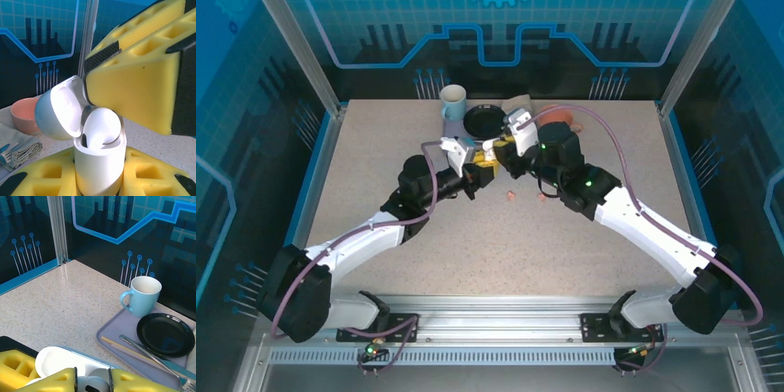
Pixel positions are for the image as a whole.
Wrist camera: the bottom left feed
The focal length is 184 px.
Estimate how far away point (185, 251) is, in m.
0.474
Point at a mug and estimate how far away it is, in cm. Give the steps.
Position in the image: (142, 296)
Opposite edges: (130, 311), (154, 278)
Size in the image = sqrt((154 - 130)**2 + (311 - 278)**2) = 41 px
Real size ~ 11.5 cm
Depth = focal length * real size / size in the image = 184 * 11.5 / 41 = 51.6 cm
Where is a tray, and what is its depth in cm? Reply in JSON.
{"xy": [114, 332], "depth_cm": 51.5}
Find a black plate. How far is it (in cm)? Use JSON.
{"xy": [165, 333], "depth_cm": 49.5}
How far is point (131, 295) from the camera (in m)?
0.509
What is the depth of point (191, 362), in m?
0.431
